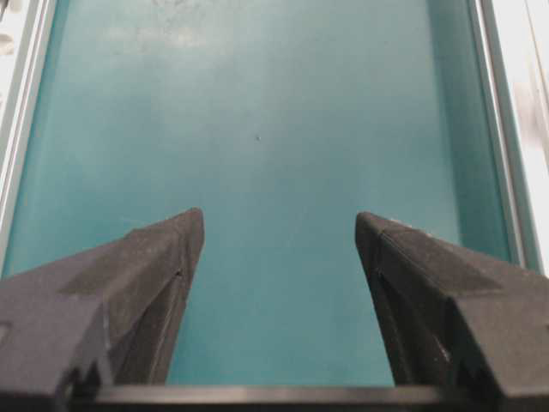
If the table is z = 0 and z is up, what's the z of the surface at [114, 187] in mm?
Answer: Its height is 0mm.
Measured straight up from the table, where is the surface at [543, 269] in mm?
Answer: Its height is 19mm.
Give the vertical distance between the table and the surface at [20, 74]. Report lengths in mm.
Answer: Its height is 25mm.
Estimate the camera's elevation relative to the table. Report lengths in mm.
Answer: It's 251mm up.
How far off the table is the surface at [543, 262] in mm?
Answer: Its height is 19mm.
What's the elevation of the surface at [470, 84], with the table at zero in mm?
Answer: Its height is 0mm.
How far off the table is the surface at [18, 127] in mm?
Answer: It's 17mm up.
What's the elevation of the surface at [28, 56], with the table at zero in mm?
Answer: It's 20mm up.
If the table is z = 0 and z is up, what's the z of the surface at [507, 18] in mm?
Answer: It's 18mm up.
